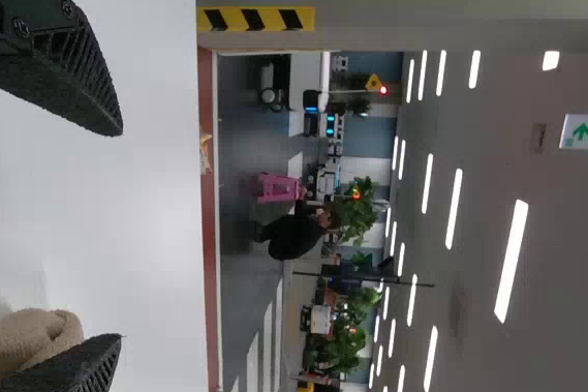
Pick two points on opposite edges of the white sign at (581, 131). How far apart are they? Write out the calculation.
Physical span ≈ 22.4 cm
Endpoints: (581, 115), (581, 149)
Span in pixels = 149 - 115 = 34 px
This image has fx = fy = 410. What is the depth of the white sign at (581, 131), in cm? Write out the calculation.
Depth = focal length * physical span / span in pixels = 410 * 22.4 / 34 = 270.1 cm
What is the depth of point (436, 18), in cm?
183.7
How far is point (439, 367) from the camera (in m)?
6.64
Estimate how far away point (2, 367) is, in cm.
21.5
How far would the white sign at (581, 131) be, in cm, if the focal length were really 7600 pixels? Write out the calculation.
Depth = focal length * physical span / span in pixels = 7600 * 22.4 / 34 = 5007.1 cm
